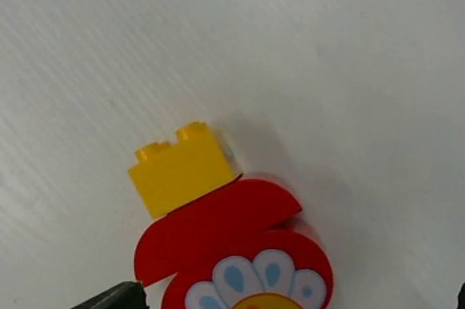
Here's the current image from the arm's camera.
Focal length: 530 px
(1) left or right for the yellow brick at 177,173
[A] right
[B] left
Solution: [B] left
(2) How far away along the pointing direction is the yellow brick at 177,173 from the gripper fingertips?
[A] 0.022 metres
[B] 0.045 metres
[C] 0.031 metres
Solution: [B] 0.045 metres
